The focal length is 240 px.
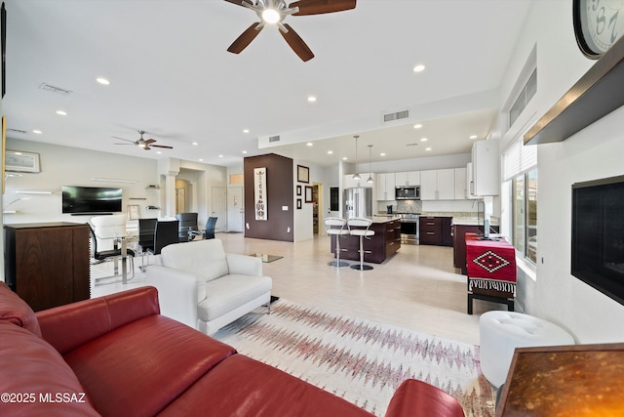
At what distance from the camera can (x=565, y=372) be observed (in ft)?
1.98

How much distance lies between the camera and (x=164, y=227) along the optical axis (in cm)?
432

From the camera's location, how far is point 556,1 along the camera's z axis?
167cm

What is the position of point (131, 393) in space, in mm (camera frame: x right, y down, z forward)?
(-749, 763, 1001)

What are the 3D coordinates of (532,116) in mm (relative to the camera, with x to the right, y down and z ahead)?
(1939, -805, 2123)

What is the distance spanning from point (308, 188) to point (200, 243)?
6123 millimetres

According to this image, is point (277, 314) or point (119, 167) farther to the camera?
point (119, 167)

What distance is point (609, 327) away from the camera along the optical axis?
3.66 feet

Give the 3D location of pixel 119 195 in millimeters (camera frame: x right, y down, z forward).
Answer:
(-6420, -423, 8062)

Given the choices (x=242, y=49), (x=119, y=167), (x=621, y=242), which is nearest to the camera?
(x=621, y=242)

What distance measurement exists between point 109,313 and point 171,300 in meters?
0.67

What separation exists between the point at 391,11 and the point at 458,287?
3498 millimetres

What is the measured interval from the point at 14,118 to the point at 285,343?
692 cm

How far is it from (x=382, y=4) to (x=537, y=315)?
296 centimetres

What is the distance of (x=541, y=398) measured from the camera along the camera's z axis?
0.58 metres

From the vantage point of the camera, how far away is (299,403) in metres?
0.97

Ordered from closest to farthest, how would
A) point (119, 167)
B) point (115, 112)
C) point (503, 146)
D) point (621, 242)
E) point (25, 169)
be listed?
point (621, 242), point (503, 146), point (115, 112), point (25, 169), point (119, 167)

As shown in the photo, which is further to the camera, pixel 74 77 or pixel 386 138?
pixel 386 138

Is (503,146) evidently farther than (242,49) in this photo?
Yes

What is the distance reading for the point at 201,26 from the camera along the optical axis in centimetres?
237

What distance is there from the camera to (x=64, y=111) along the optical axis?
4.50 m

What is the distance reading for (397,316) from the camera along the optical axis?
2.66 m

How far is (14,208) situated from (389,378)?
31.7ft
